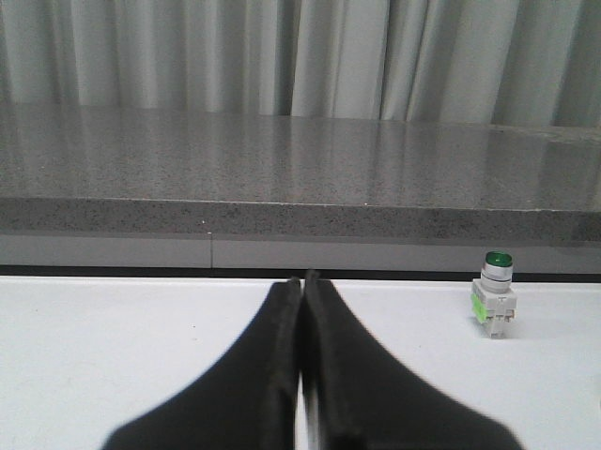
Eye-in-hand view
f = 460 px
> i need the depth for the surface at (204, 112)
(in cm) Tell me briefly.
The depth is 108.9 centimeters.
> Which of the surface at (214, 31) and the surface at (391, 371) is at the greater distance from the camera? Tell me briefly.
The farther one is the surface at (214, 31).
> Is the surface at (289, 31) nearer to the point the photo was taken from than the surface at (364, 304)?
No
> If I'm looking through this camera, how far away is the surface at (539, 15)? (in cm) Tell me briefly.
Depth: 111.4 centimeters.
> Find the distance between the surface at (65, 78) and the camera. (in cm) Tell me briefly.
Maybe 107.8 centimeters.
